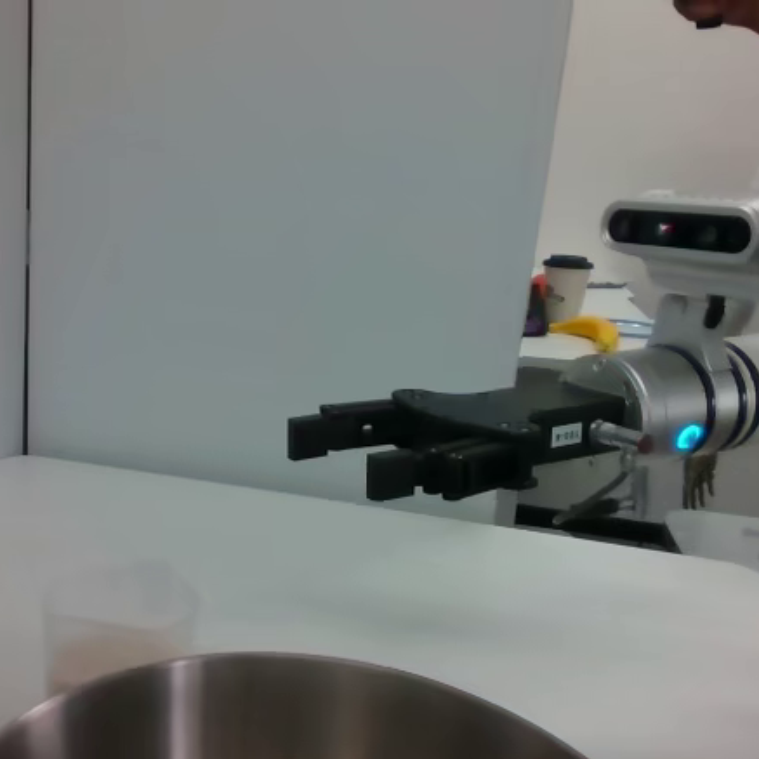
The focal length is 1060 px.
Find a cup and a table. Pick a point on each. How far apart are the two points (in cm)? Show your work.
Cup: pixel (120, 627), depth ≈ 45.9 cm
Table: pixel (551, 645), depth ≈ 63.3 cm
Gap in the image plane ≈ 23.7 cm
Depth gap = 63.3 − 45.9 = 17.4 cm
Total distance = √(gap in the image plane² + depth gap²) = √(23.7² + 17.4²) = 29.4 cm
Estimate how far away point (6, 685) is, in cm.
54.8
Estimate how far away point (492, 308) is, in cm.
81.2
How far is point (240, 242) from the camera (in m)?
0.839
